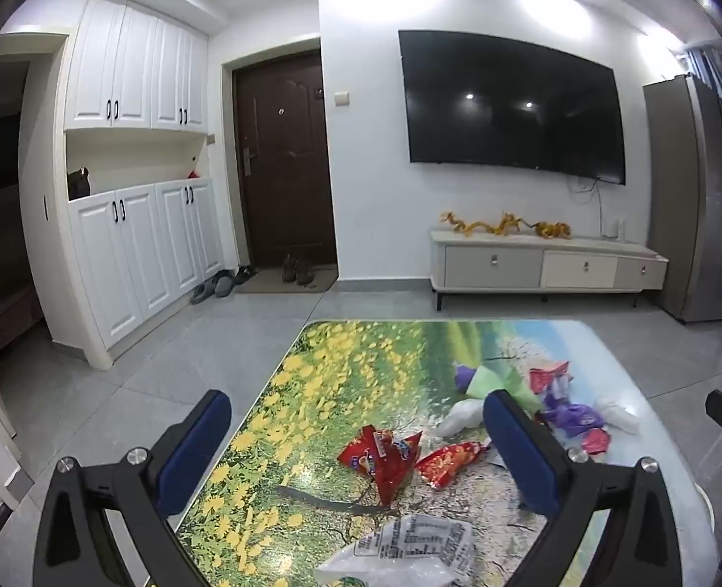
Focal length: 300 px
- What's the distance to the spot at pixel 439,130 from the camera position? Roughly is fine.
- It's roughly 150 cm from the lens.
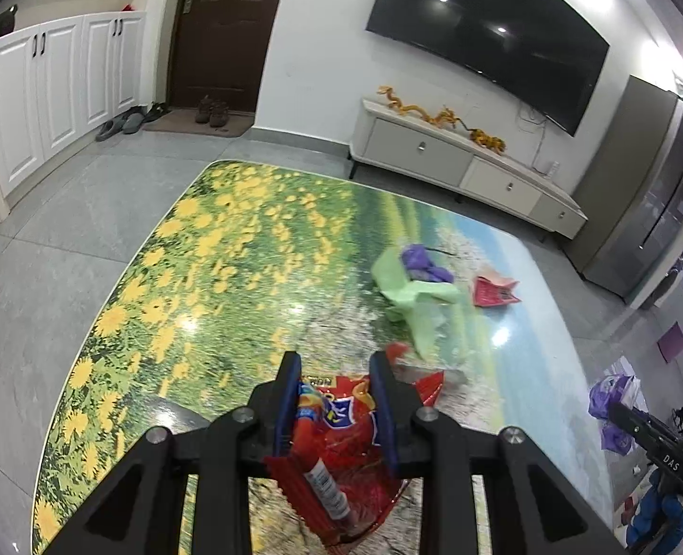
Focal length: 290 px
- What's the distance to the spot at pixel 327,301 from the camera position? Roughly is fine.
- It's roughly 27 cm from the lens.
